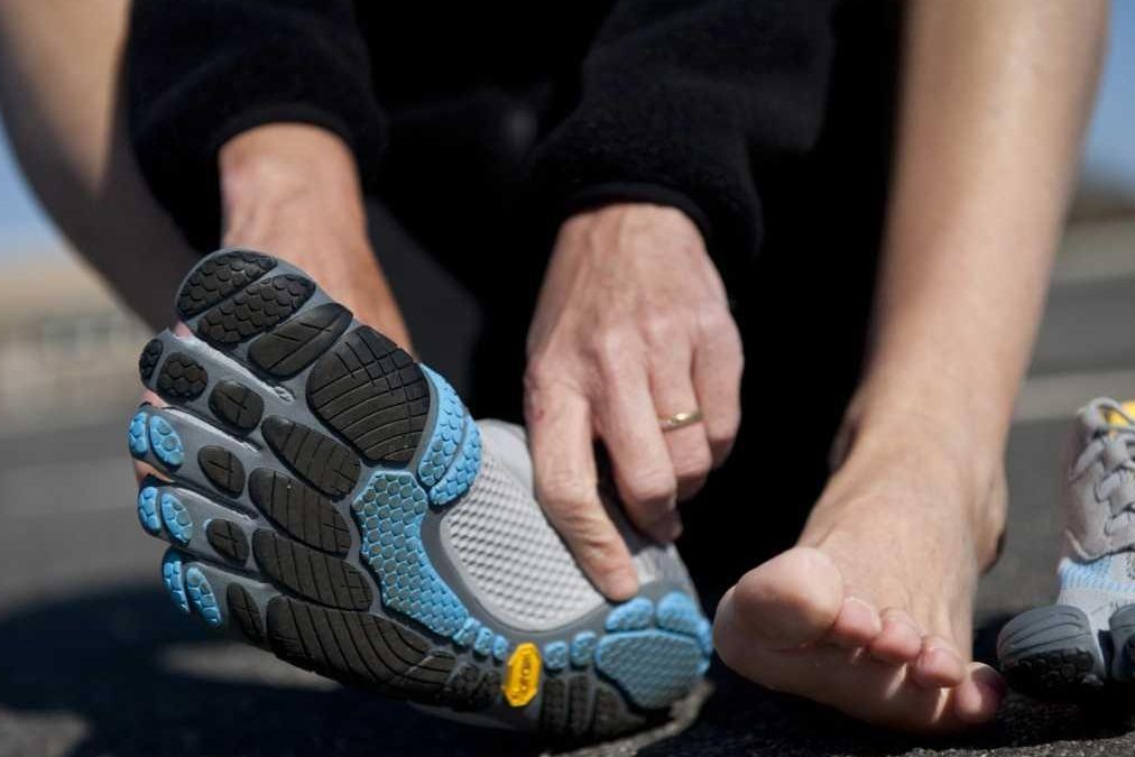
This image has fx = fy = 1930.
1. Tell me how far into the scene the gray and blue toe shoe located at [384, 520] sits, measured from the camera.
69.1 centimeters
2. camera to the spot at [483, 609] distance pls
73.1 centimeters
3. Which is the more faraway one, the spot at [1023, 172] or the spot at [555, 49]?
The spot at [555, 49]
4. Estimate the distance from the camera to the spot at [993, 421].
78.4 centimeters
